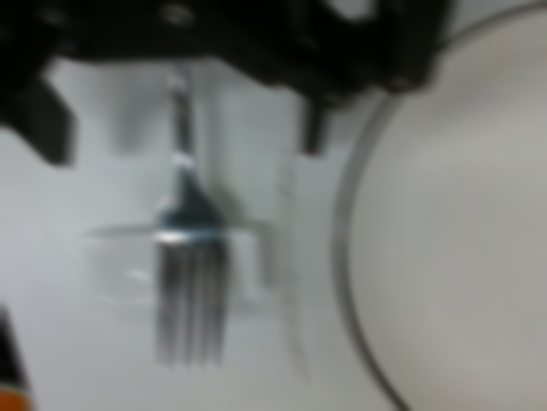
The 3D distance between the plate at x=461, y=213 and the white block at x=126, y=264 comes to 5.9 inches.
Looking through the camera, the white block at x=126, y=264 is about 9.2 inches away.
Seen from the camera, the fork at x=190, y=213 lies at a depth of 8.7 inches.
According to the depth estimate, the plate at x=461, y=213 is 8.8 inches from the camera.
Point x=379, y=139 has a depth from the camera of 8.2 inches.
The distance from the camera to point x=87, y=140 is 9.4 inches.
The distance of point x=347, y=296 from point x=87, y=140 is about 5.3 inches.
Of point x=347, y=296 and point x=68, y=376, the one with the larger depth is point x=68, y=376.
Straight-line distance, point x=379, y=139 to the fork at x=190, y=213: 3.3 inches.
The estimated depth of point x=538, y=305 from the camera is 8.8 inches.
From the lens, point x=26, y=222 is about 9.5 inches away.
